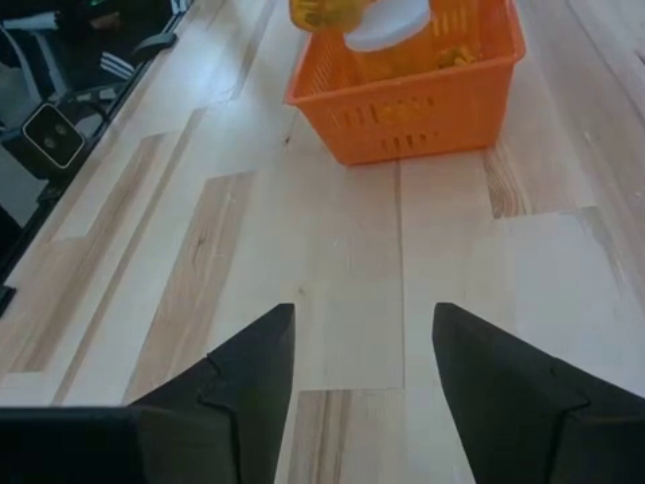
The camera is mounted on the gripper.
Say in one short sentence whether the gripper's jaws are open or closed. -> The gripper's jaws are open.
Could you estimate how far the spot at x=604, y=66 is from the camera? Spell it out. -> twenty-five centimetres
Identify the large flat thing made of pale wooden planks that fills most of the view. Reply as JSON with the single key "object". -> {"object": "tabletop"}
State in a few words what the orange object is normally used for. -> Holding or carrying small items
